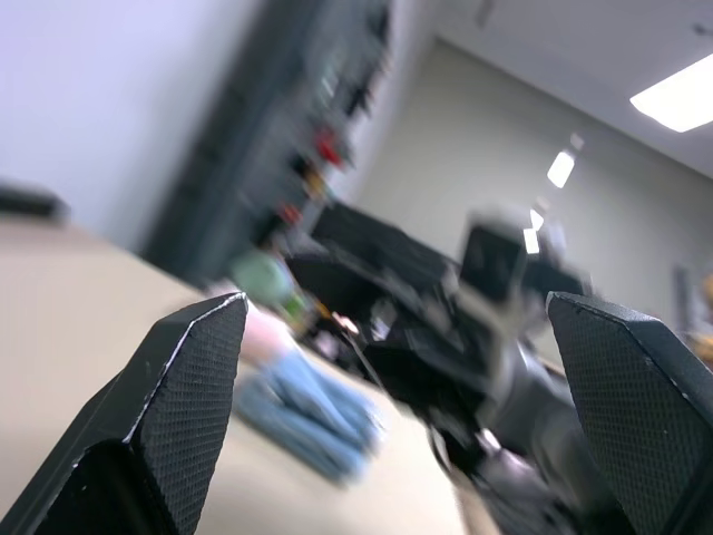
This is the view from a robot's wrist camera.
Input: Distance from camera to the spot at pixel (504, 411): does it exceed 22 in?
Output: no
Input: Which would the camera see as farther away: the spot at pixel (372, 412) or the spot at pixel (625, 331)?
Output: I'd go with the spot at pixel (372, 412).
Input: Going by depth from the camera, is the spot at pixel (247, 394) the nearer one relative to the spot at pixel (569, 347)?
Output: no
Input: How far is the spot at pixel (55, 192) from me, looking through this camera?
Output: The camera is 31.2 in from the spot at pixel (55, 192).
